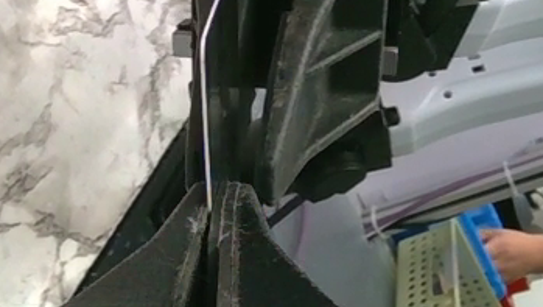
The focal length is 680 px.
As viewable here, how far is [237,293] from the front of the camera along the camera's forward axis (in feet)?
0.283

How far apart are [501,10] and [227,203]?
26.4cm

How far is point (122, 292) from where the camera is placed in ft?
0.281

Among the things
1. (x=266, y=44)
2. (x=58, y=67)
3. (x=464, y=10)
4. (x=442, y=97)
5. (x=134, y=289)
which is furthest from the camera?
(x=442, y=97)

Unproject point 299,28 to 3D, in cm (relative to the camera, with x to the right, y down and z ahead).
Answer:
(0.7, -3.1, 16.9)

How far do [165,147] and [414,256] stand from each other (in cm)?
48.6

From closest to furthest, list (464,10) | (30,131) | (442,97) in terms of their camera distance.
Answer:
(464,10), (30,131), (442,97)

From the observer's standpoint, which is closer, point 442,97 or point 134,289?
point 134,289

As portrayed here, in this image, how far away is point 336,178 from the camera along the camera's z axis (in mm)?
464

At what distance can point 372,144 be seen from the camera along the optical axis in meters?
0.448

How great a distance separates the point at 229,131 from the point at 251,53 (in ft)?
0.102

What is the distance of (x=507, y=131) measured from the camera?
0.780m

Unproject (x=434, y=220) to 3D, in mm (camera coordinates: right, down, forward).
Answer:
(198, 80, 835)

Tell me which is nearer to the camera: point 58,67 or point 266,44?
point 266,44

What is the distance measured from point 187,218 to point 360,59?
4.35 inches

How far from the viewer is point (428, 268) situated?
2.770 ft

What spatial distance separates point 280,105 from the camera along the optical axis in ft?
0.525

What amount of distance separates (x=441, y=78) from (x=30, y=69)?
258 millimetres

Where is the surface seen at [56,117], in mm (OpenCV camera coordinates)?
(-124, -21, 385)

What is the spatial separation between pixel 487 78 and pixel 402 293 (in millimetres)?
460

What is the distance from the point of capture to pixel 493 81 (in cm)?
44.0

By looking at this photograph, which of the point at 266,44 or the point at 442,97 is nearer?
the point at 266,44

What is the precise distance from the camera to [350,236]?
2.572ft
